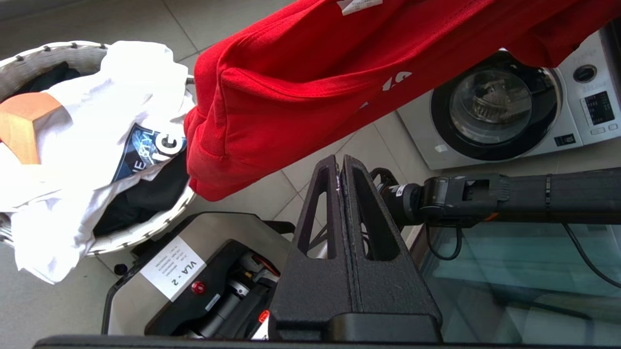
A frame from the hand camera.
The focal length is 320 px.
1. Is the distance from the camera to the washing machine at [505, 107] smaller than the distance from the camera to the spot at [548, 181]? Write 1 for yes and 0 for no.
0
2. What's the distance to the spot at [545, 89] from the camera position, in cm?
123.6 cm
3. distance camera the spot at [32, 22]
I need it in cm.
73.9 cm
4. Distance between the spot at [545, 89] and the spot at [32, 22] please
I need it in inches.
65.5 in
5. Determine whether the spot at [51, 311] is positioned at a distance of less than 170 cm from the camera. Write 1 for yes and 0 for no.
1
